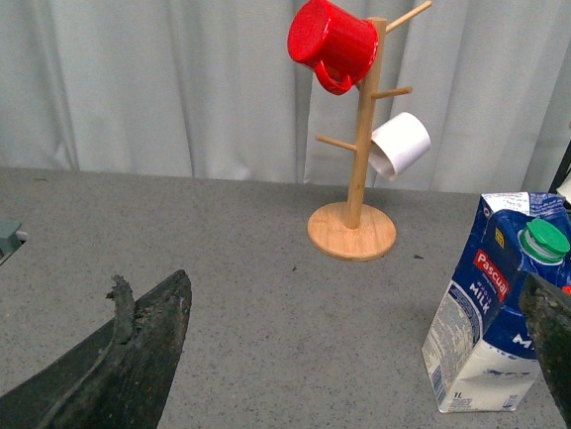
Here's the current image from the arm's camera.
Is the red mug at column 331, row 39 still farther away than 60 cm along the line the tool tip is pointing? No
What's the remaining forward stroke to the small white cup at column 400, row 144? Approx. 395 mm.
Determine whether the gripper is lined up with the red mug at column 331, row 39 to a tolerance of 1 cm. No
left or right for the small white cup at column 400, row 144 My answer: right.
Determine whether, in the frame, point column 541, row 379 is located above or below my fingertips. Point column 541, row 379 appears below the fingertips in the frame.
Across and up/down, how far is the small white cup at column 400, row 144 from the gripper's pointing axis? Shift 97 mm right and 107 mm down.
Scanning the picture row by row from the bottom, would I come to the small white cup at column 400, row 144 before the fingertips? No.
